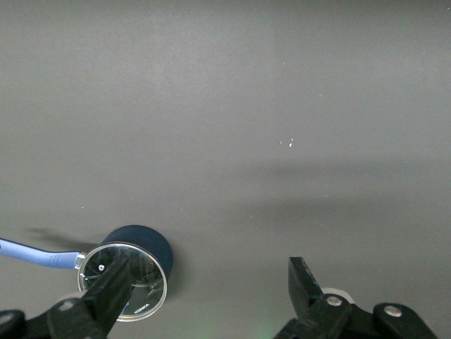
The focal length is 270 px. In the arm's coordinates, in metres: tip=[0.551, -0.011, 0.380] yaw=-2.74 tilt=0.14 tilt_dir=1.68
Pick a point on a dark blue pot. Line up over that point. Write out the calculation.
Dark blue pot: at (144, 240)
Going straight down, the gripper lands at: (230, 161)
Gap right in the image ≈ -0.173 m
Gap up in the image ≈ -0.151 m
Image right, in the arm's axes = (cos(yaw), sin(yaw)) = (cos(-2.74), sin(-2.74)) = (-0.920, -0.391)
Image up, in the arm's axes = (-sin(yaw), cos(yaw)) = (0.391, -0.920)
Move = gap right · image right + gap up · image up = -0.173 · (-0.920, -0.391) + (-0.151) · (0.391, -0.920) = (0.100, 0.207) m
New position = tip + move = (0.551, -0.011) + (0.100, 0.207) = (0.651, 0.196) m
Length of the move = √(0.100² + 0.207²) = 0.230 m
Lined up before moving (within 0.02 m)? 0.230 ≥ 0.02, so no
